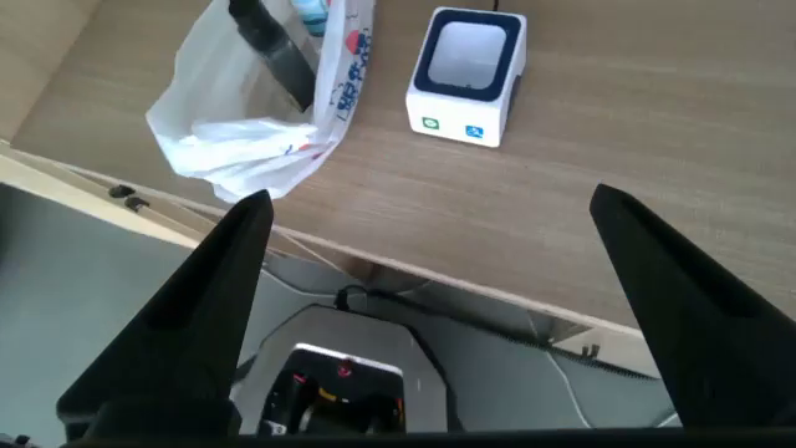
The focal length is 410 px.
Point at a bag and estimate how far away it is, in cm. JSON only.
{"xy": [239, 141], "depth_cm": 38.3}
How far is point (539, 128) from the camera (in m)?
0.42
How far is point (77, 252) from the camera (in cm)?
142.7
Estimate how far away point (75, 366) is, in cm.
125.4
